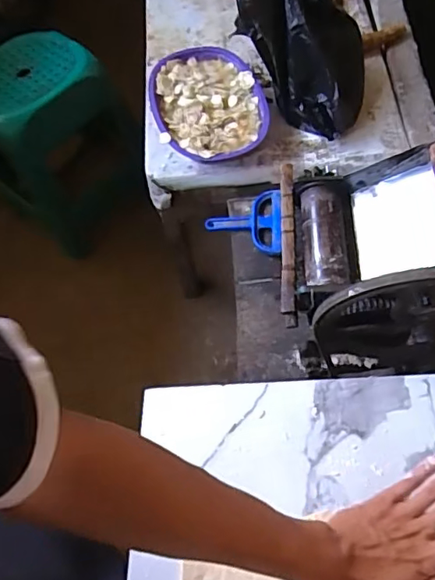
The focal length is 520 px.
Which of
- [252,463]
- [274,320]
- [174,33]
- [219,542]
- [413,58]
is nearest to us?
[219,542]

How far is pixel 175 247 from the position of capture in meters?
1.569

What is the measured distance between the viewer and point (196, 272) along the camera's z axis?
1563 mm

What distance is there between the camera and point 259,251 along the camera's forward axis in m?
0.927

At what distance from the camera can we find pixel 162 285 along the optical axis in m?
1.586

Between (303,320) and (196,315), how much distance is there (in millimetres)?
742

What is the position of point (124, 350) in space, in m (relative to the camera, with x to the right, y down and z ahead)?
(-0.256, 0.165, 1.589)

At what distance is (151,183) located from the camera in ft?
3.480

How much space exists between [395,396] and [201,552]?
0.277 meters

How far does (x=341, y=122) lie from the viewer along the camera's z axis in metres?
1.025

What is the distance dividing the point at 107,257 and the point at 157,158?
0.609 m

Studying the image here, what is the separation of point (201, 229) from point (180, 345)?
0.339 meters

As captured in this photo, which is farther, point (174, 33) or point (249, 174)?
point (174, 33)

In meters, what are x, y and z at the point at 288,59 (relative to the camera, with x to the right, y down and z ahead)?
(0.135, -0.443, 0.958)

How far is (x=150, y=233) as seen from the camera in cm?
156.8

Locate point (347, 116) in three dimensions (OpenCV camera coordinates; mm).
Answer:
(267, -359, 1024)

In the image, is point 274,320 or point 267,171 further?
point 267,171

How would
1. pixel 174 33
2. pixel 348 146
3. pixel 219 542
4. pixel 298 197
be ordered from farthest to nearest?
pixel 174 33, pixel 348 146, pixel 298 197, pixel 219 542

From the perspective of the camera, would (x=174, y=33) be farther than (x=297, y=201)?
Yes

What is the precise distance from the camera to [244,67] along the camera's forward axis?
106.6 cm

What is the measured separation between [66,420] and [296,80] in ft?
2.695

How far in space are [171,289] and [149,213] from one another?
0.754 ft

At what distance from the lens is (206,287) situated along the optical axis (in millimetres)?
1557
